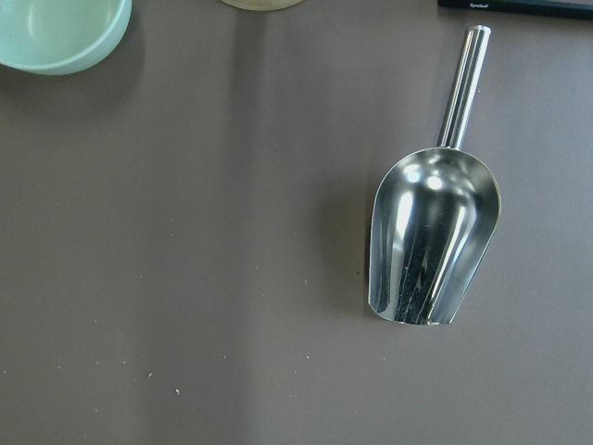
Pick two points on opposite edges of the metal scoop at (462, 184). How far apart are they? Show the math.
True span ≈ 8.0 cm
Opposite edges: (403, 158), (499, 200)
Apparent span = √((499 − 403)² + (200 − 158)²) = 105 px
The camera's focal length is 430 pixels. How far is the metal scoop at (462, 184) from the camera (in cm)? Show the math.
Distance from the camera = focal length × true span / apparent span = 430 × 8.0 / 105 = 32.8 cm
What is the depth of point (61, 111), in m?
0.371
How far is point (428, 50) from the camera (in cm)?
37.6
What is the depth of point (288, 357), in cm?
36.4
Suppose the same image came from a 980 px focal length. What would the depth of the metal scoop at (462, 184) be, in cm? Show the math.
Distance from the camera = focal length × true span / apparent span = 980 × 8.0 / 105 = 74.7 cm
